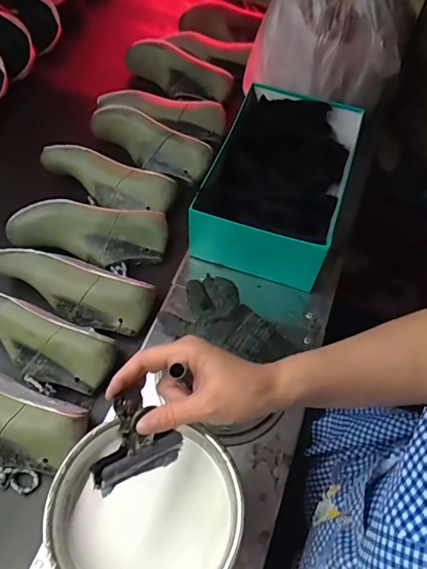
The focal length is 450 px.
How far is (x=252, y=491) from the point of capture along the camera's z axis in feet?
1.661

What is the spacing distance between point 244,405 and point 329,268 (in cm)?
37.3

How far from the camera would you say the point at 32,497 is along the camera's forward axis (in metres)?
0.523

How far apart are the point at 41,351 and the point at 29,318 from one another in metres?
0.046

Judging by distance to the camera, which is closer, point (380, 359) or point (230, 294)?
point (380, 359)

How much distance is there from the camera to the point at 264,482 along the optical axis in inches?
20.09

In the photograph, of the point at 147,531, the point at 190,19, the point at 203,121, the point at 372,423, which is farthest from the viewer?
the point at 190,19

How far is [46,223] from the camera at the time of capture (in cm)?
65.0

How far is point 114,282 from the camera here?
0.609 metres

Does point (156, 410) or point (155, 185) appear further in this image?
point (155, 185)

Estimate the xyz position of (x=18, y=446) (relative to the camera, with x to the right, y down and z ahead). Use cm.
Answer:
(-22.5, 18.7, 51.3)

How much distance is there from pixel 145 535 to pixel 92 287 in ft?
1.035

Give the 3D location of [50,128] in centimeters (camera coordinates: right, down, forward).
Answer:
(-32.3, -30.9, 88.1)

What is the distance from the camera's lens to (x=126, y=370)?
364 millimetres

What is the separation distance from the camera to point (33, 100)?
0.894 metres

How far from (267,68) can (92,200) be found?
1.201ft

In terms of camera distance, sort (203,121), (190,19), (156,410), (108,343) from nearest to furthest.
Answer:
(156,410) → (108,343) → (203,121) → (190,19)

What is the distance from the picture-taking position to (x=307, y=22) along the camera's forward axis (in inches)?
24.64

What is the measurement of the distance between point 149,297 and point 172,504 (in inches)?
10.63

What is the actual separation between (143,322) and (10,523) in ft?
0.921

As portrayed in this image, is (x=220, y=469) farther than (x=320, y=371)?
Yes

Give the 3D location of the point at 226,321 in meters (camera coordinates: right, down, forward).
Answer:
(0.017, 0.049, 0.589)

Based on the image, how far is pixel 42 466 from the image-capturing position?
514mm
